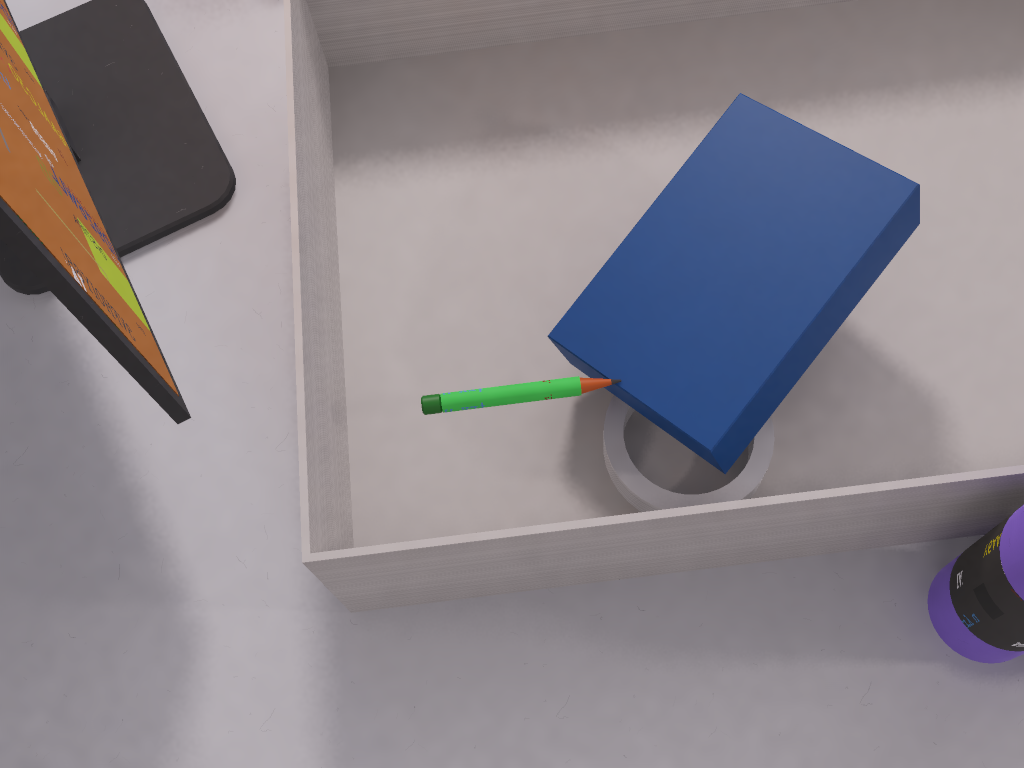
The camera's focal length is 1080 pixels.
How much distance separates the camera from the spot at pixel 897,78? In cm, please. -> 75.0
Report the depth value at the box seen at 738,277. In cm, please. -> 58.9
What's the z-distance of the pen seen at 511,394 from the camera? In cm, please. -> 58.7
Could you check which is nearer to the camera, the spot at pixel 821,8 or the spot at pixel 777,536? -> spot at pixel 777,536
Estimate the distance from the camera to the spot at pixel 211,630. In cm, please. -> 62.8
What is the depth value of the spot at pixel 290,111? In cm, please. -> 62.4
